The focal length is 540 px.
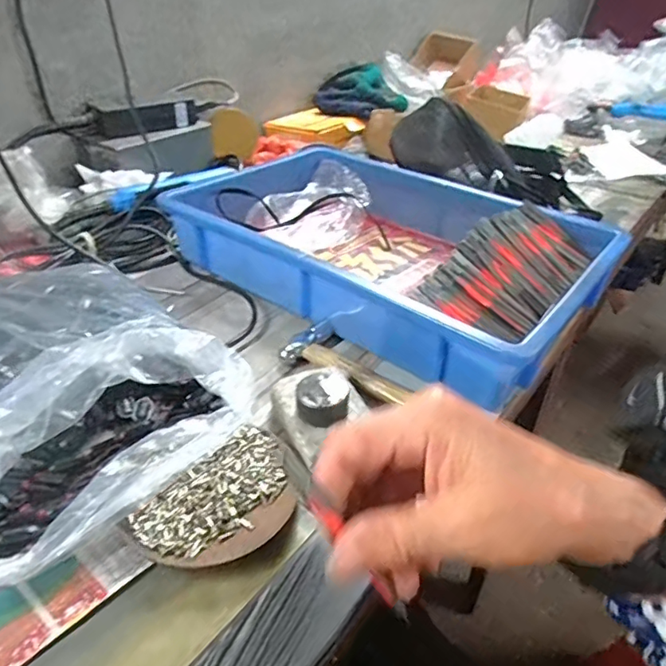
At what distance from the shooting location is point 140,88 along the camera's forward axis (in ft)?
2.484

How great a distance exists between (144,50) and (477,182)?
0.495 metres

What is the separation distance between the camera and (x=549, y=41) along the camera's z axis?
49.12 inches

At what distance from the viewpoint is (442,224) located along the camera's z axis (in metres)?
0.746

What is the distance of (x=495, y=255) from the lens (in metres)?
0.505

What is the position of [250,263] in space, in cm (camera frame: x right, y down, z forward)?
(-8.3, -7.0, 54.9)

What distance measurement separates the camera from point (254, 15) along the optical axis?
2.876ft

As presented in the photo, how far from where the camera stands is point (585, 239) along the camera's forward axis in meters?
0.601

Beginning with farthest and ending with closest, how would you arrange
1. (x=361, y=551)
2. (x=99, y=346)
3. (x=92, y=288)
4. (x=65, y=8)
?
(x=65, y=8), (x=92, y=288), (x=99, y=346), (x=361, y=551)

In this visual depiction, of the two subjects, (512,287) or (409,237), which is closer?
(512,287)

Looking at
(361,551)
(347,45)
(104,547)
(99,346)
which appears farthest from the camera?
(347,45)

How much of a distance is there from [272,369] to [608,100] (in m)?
1.345

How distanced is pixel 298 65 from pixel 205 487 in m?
0.880

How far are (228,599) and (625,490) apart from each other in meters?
0.219

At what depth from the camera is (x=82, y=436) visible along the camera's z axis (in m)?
0.398

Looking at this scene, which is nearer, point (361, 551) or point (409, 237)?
point (361, 551)

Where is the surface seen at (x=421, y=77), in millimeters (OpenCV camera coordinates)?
(193, -561, 1193)

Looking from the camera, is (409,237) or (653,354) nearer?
(409,237)

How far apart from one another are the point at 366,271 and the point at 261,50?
20.88 inches

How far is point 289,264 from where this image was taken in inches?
20.06

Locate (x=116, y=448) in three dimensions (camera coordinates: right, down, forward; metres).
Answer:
(-0.154, 0.082, 0.386)

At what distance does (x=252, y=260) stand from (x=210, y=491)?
10.28 inches

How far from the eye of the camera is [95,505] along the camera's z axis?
0.328m
